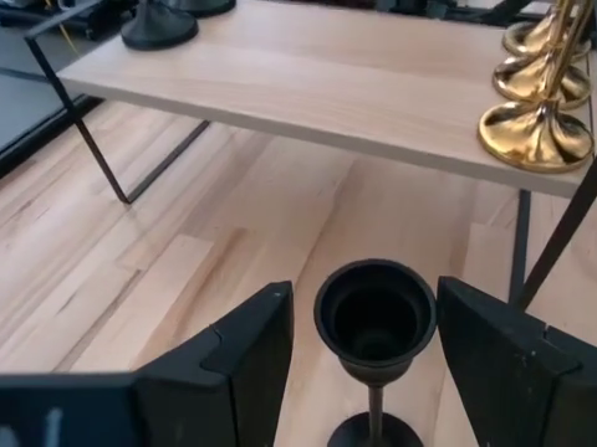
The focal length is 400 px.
Straight-line range from the fingertips to the black candle holder at pixel (376, 325): 1.2 cm.
